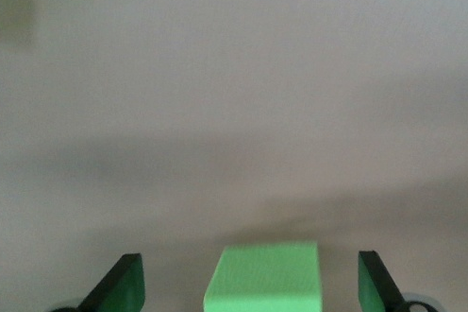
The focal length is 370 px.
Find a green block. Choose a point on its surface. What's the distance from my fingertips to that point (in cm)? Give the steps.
Where the fingertips would meet: at (252, 256), depth ≈ 16.4 cm
Green block: at (262, 302), depth ≈ 16.4 cm
Ahead = object depth - fingertip depth = 16.4 - 16.4 = 0.0 cm
Right of the fingertips ≈ 0.4 cm
Down from the fingertips ≈ 2.1 cm
Distance = √(ahead² + right² + down²) = √(0.0² + 0.4² + 2.1²) = 2.1 cm
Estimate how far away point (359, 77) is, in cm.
21.5
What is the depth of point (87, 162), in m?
0.233
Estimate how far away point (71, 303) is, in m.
0.256
